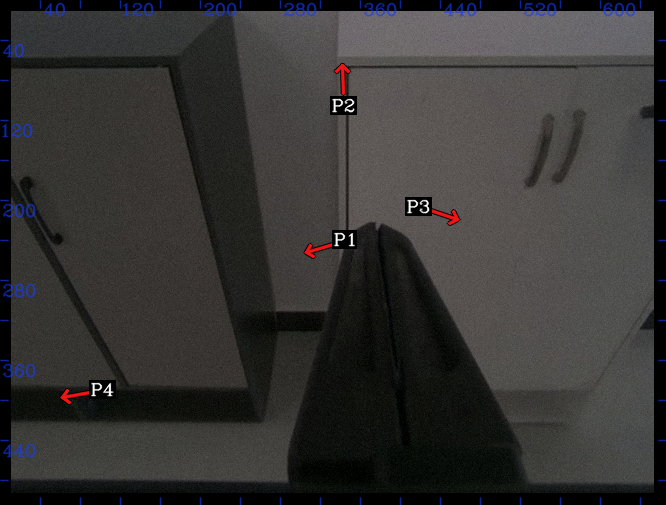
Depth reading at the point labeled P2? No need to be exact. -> ~0.49 m.
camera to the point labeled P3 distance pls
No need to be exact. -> ~0.62 m.
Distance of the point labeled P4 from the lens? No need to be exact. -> ~1.01 m.
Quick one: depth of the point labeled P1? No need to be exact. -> ~1.05 m.
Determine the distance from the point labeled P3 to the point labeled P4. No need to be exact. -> ~0.96 m.
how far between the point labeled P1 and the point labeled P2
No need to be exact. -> ~0.61 m.
